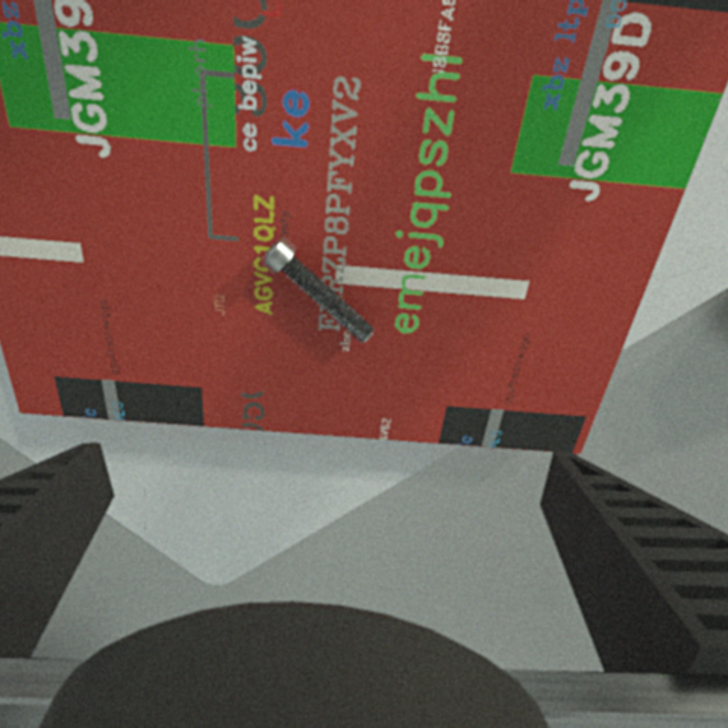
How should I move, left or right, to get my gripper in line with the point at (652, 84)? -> right
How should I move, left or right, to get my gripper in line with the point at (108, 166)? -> left
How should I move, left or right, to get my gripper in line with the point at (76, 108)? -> left
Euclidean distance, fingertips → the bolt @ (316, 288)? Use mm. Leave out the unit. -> 75
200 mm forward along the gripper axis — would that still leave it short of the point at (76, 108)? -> no
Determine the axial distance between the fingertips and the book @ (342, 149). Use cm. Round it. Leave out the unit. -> 8
